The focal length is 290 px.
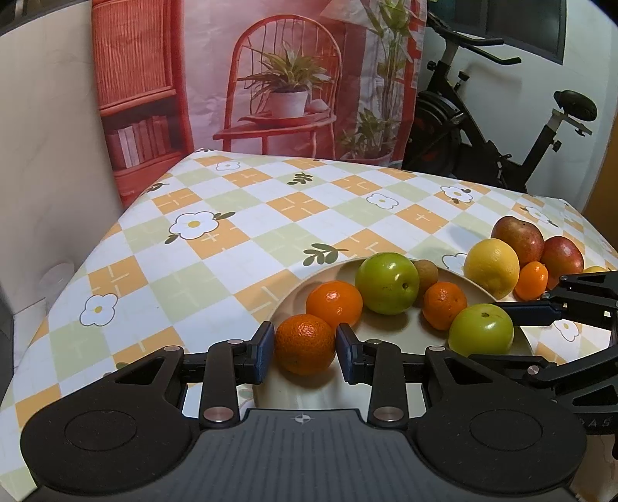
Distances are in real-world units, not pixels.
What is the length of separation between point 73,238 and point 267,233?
90.5 centimetres

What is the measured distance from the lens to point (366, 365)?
10.6 cm

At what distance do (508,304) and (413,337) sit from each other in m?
0.08

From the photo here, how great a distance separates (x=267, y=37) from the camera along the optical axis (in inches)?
23.73

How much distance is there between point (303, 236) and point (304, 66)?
70.9 centimetres

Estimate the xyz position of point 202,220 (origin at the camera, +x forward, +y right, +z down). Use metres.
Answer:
(0.309, -0.114, -0.046)

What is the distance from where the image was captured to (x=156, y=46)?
0.45 meters

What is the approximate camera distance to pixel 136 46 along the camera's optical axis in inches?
16.46

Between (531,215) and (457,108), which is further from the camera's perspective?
(457,108)

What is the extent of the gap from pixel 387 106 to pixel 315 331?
1184 mm

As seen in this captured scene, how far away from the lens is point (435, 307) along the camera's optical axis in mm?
193

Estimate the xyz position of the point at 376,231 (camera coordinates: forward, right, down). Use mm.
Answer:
(311, 80, -33)

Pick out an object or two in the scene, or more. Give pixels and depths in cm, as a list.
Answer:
- tablecloth [240, 239]: 28.6 cm

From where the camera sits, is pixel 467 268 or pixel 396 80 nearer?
pixel 467 268

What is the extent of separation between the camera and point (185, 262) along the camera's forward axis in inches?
10.02

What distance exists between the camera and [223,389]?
0.225 feet

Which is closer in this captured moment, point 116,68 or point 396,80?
point 116,68

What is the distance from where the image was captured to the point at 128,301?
0.21 metres
